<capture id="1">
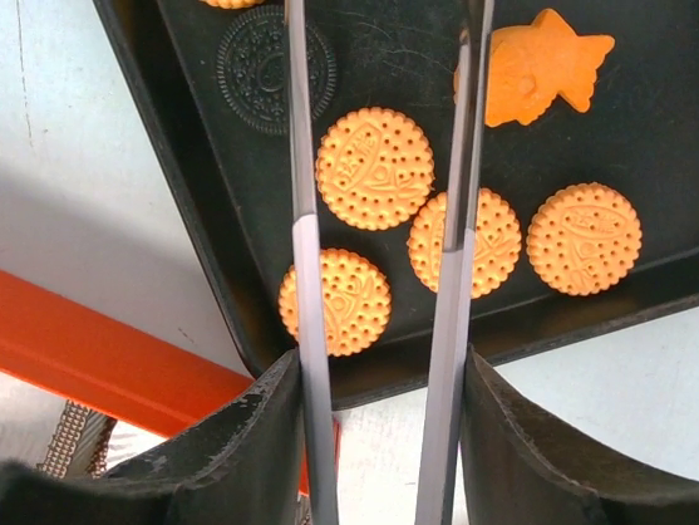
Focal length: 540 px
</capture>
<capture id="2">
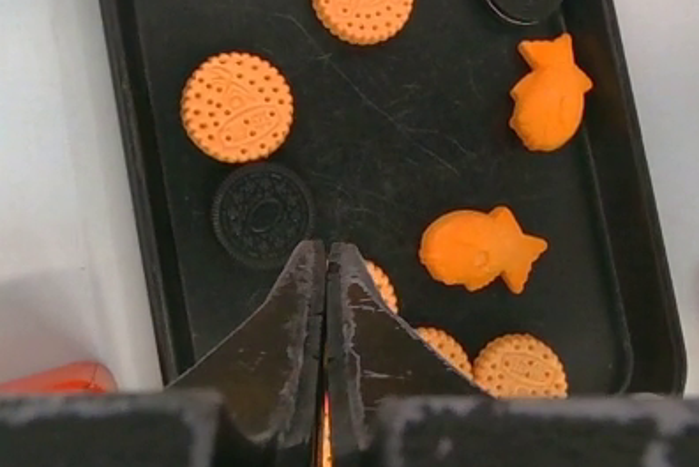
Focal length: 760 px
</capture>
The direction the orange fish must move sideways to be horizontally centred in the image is left.
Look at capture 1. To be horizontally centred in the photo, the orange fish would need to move left.
